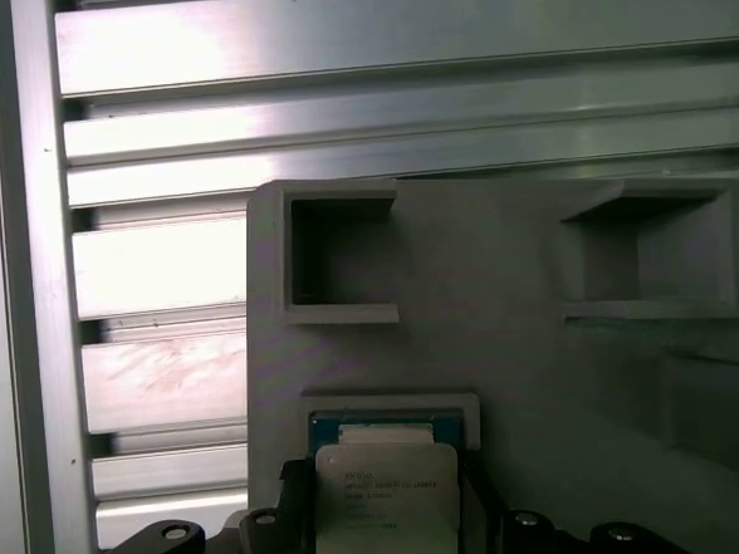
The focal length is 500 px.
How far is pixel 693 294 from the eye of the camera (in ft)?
0.48

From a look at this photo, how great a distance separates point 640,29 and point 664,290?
9.9 centimetres

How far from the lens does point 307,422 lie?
6.00 inches

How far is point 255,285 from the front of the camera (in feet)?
0.56

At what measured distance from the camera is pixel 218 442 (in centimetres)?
17.2

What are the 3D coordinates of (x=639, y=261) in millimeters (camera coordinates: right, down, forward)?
(92, -5, 172)

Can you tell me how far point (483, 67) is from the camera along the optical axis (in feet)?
0.60

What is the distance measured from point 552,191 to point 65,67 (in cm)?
17.8

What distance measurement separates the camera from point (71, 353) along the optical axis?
170 mm

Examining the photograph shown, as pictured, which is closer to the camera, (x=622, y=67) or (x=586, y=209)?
(x=586, y=209)

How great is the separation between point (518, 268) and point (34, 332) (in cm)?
17.0

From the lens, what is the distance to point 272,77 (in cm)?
17.9

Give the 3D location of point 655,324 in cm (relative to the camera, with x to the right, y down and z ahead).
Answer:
(9.9, 1.7, 17.5)

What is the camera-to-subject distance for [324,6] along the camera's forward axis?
7.10 inches

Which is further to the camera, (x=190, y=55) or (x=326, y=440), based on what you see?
(x=190, y=55)

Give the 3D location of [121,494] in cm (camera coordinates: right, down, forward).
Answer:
(-8.7, 7.6, 16.9)

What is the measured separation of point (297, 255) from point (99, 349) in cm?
8.5

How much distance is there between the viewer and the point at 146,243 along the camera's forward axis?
17.3 cm

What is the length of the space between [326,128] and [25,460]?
157 millimetres

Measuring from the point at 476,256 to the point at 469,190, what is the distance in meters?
0.02

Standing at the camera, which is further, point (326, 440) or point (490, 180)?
point (490, 180)
